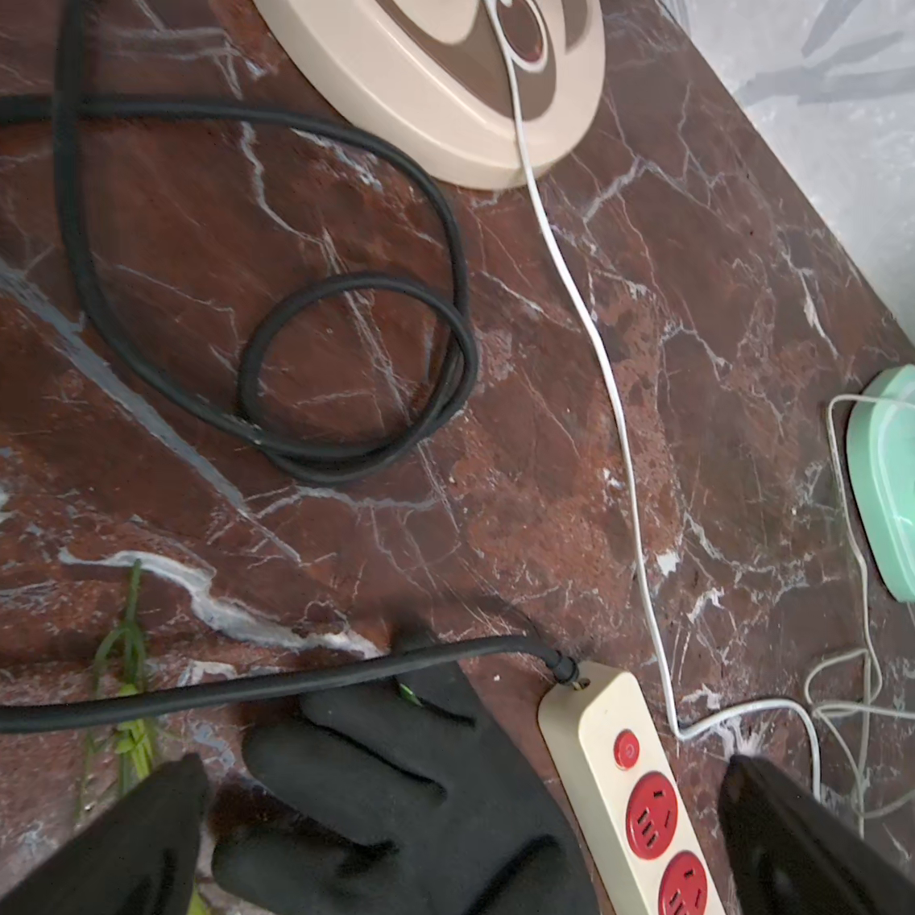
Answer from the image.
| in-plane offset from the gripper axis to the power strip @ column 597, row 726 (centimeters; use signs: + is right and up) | (6.3, -12.1) |
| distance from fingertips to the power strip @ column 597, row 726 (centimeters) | 17.8 |
